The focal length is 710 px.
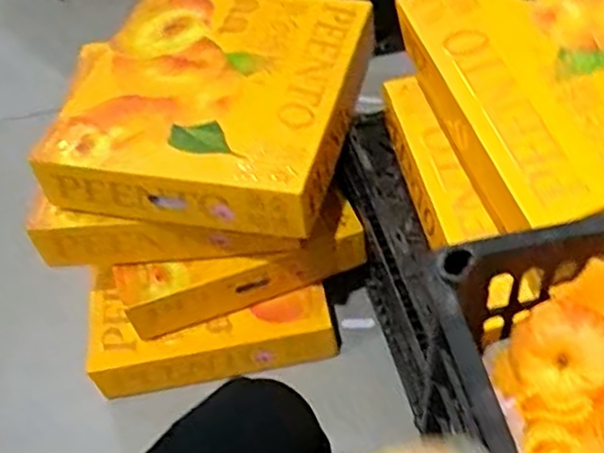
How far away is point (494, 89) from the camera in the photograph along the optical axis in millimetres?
735

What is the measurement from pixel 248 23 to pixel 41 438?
747mm

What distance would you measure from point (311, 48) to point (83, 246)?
39.7 centimetres

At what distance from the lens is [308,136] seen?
852 millimetres

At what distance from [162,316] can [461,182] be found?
1.417 feet

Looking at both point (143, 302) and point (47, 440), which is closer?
point (143, 302)

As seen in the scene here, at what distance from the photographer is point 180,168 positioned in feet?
2.782

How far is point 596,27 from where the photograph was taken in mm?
740

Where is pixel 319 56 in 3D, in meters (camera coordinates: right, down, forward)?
(0.028, -0.224, 0.988)

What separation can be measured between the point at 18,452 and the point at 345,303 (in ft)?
1.954

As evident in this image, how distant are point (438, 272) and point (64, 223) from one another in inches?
23.96

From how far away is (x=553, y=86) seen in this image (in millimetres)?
711

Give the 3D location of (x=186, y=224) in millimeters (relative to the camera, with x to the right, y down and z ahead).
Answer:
(-138, 1, 905)

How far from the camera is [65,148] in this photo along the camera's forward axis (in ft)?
2.911

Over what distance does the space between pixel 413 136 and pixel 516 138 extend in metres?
0.200

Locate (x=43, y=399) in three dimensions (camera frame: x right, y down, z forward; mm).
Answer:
(-422, 291, 1213)

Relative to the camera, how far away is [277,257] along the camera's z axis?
0.973 meters

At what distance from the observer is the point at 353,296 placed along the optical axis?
1.109 metres

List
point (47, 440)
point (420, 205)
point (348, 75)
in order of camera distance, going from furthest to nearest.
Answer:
point (47, 440)
point (348, 75)
point (420, 205)

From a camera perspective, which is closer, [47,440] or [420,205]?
[420,205]

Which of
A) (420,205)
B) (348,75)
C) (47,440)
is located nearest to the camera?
(420,205)

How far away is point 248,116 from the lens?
0.905 meters

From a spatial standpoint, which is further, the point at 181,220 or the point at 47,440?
the point at 47,440
